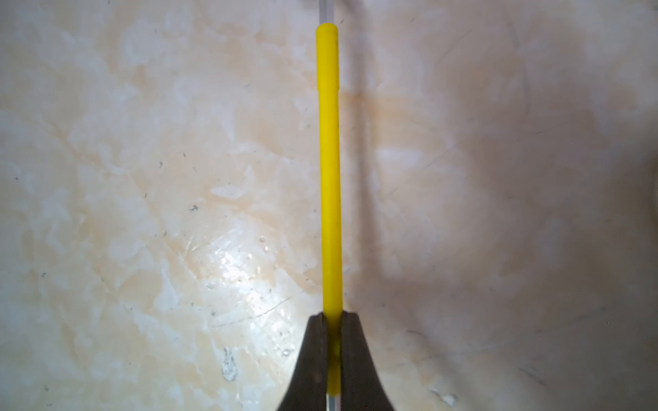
Input: Along the viewing direction, how far away is the point at (480,49), in inches? Digits only.
Output: 4.9
Input: Depth to the point at (184,383), please. Measure in inches. Digits only.
Output: 4.9
Input: how far away is the point at (480,49) from the point at (184,383)
Measure in inches. Digits only.
Output: 9.1
Input: Find the distance between the point at (233,253) and the camera. Measure in inches. Digits only.
Output: 5.0
